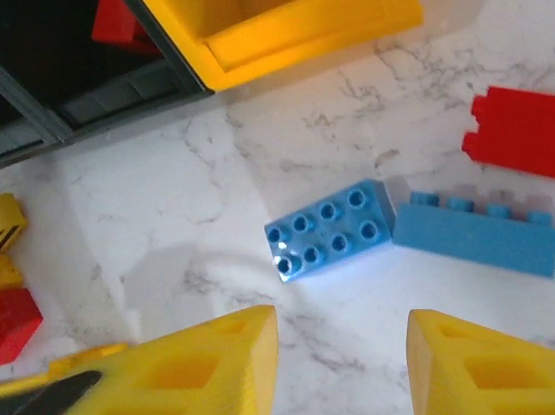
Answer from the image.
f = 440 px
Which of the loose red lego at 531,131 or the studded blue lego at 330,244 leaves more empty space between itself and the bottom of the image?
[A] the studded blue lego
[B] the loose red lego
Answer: [B]
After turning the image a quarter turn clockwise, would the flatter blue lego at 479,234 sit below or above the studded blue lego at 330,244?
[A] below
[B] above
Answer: [A]
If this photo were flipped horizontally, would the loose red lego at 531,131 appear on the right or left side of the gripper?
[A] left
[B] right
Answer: [A]
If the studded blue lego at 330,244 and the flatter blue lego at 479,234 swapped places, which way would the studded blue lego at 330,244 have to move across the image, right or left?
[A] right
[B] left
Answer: [A]
